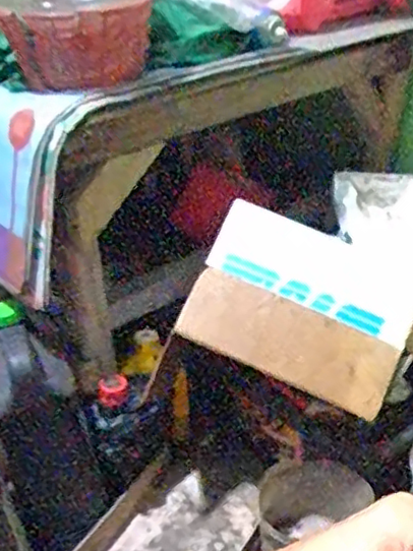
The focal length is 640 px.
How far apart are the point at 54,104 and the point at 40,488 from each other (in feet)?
1.581

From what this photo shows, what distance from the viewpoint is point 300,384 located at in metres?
0.748

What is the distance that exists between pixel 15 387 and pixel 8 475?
111 mm

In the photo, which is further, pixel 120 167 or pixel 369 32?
pixel 369 32

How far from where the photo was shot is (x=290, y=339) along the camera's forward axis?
75.1 centimetres

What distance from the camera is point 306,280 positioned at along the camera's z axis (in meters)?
0.804

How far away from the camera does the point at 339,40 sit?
0.965 meters

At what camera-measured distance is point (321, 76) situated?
3.264ft

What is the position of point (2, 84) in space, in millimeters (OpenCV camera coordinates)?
(-245, -229, 803)

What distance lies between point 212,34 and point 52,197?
0.291m

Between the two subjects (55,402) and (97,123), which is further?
(55,402)

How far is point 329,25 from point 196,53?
0.274 meters

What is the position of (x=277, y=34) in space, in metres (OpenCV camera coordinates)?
(0.096, -0.323, 0.871)

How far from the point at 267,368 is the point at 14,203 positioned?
0.366 meters

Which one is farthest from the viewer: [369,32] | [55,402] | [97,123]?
[369,32]

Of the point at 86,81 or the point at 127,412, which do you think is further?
the point at 127,412

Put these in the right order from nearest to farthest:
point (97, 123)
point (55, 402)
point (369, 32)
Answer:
point (97, 123), point (55, 402), point (369, 32)

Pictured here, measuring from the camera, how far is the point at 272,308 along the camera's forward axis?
29.65 inches

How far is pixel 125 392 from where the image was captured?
0.901 m

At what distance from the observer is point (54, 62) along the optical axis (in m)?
0.754

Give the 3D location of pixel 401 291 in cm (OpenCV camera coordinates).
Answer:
(24.7, 2.1, 79.6)

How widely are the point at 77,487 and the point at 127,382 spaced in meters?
0.155

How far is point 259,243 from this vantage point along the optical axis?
823 millimetres
